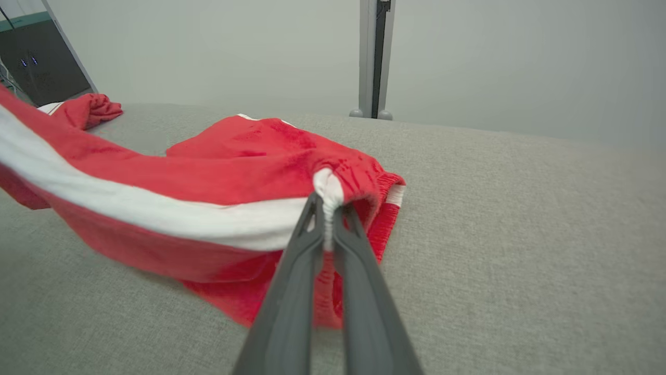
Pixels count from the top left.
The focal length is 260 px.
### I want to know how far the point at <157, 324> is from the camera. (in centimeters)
About 17 cm.

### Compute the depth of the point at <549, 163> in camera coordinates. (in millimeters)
Close to 279 mm.

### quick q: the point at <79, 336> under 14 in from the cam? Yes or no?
Yes

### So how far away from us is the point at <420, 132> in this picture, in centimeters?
Roughly 36 cm from the viewpoint.

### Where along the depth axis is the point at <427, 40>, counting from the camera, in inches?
It's roughly 21 in from the lens.

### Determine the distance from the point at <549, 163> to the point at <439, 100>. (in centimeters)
My estimate is 38 cm.

